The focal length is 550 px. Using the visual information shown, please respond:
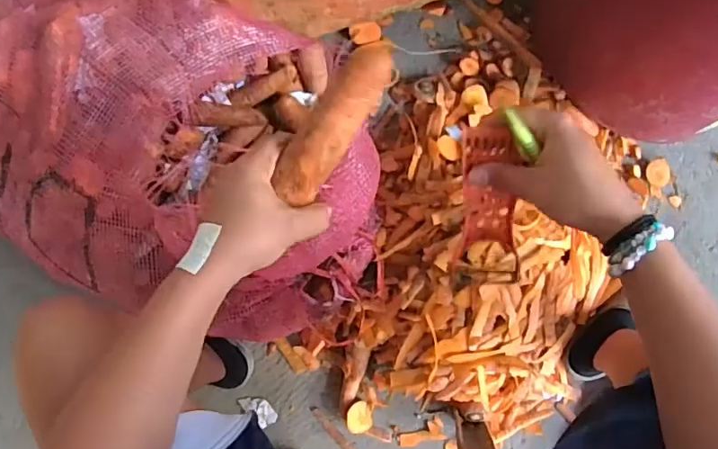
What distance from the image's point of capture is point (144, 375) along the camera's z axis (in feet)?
1.040

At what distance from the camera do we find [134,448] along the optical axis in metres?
0.306

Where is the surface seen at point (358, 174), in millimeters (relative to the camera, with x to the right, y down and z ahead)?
(-1, -59, 647)

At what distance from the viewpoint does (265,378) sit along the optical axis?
79.9cm

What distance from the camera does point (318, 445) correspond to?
2.551ft

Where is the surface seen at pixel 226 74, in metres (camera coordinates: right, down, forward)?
(-0.175, -0.203, 0.708)

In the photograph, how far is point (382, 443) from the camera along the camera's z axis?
765mm

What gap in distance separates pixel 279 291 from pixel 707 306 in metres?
0.503

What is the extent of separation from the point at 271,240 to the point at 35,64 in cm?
47.2

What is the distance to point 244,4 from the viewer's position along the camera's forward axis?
2.350ft

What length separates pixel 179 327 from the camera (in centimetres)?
33.1

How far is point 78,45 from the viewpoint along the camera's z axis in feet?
1.979

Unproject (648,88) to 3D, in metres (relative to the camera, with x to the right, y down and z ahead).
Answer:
(0.369, -0.180, 0.625)

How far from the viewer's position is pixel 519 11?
0.845 meters
